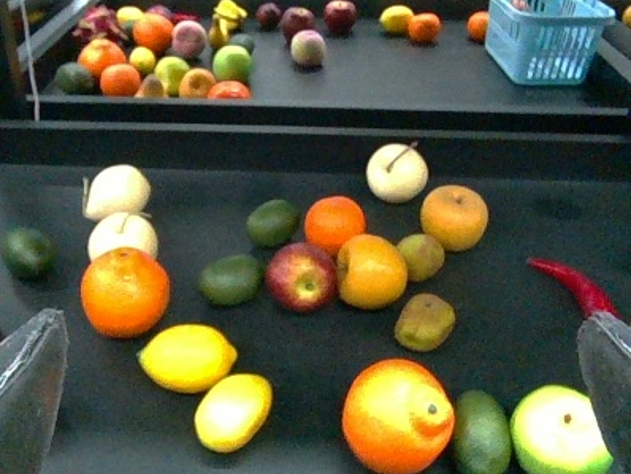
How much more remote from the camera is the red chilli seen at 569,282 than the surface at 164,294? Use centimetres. The offset in depth of the red chilli seen at 569,282 relative to the surface at 164,294 is 10.6 cm.
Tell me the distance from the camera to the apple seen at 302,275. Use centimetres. The apple seen at 302,275 appears at a camera distance of 72.5 cm.
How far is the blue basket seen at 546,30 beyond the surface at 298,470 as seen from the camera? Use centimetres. The front-to-back separation from the surface at 298,470 back to the blue basket seen at 546,30 is 81.4 cm.
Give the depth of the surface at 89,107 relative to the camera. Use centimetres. Along the camera's viewing axis, the surface at 89,107 is 108.8 cm out.
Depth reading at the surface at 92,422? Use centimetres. Seen from the camera, the surface at 92,422 lies at a depth of 61.3 cm.
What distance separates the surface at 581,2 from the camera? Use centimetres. The distance between the camera and the surface at 581,2 comes out to 150.8 cm.
